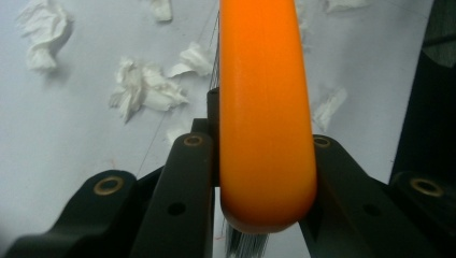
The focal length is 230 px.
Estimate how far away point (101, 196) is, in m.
0.061
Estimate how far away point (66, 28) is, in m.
0.201
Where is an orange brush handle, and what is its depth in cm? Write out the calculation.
Location: (268, 175)
Opposite edges: (221, 116), (309, 116)
Apparent size = 309 - 221 = 88 px
Actual size: about 2.9 cm
Distance from the camera = focal length * actual size / apparent size = 230 * 2.9 / 88 = 7.6 cm
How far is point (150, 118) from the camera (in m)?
0.197
